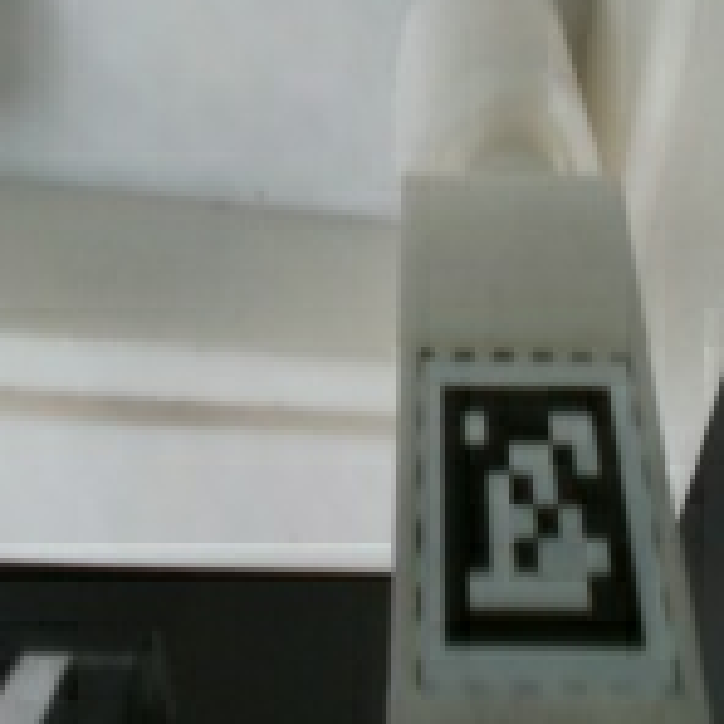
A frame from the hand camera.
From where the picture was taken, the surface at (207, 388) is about 136 millimeters away.
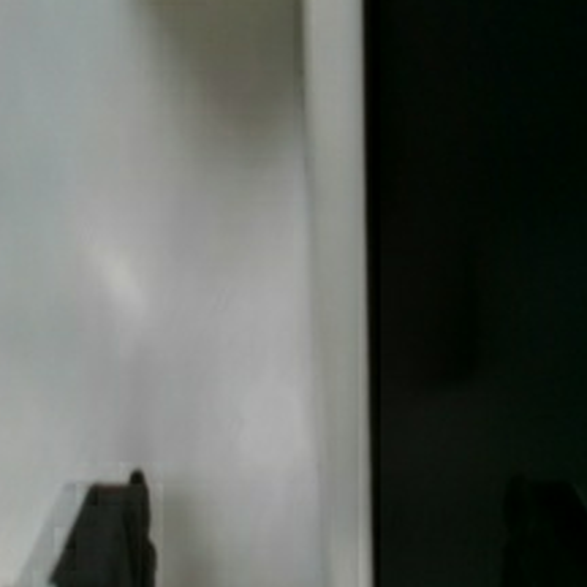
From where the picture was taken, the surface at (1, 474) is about 99 millimeters away.
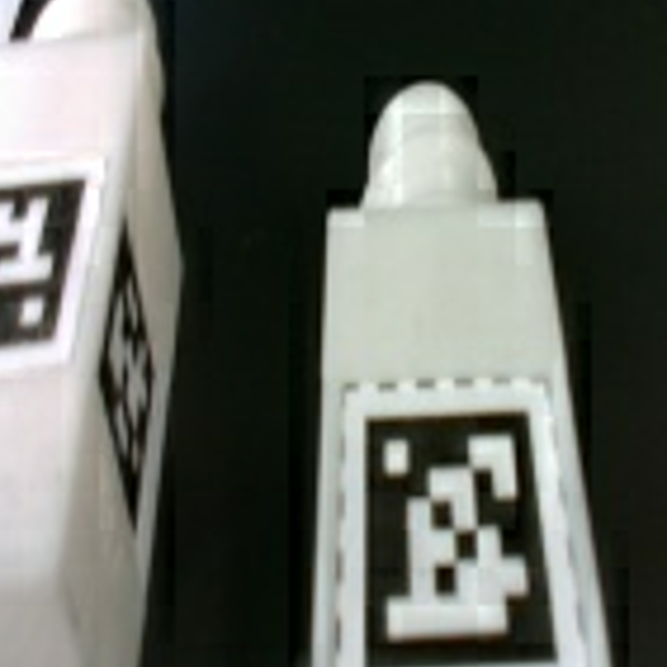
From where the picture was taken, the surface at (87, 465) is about 94 millimeters away.
